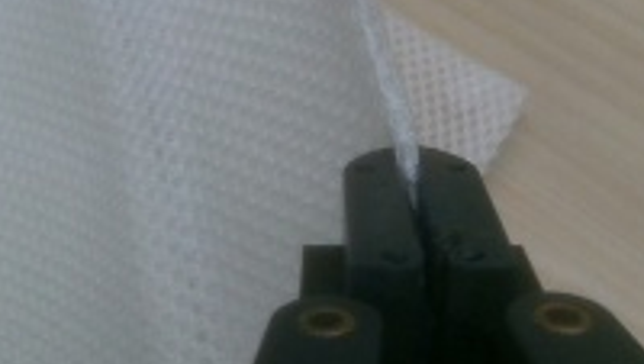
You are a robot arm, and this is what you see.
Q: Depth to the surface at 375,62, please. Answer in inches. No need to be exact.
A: ~5 in
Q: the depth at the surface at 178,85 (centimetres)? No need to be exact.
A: ~17 cm
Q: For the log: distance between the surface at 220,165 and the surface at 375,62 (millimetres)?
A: ~52 mm
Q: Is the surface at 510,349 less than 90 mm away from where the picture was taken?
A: Yes
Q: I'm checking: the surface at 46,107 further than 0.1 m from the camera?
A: Yes
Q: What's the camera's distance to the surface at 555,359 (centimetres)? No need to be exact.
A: ~6 cm
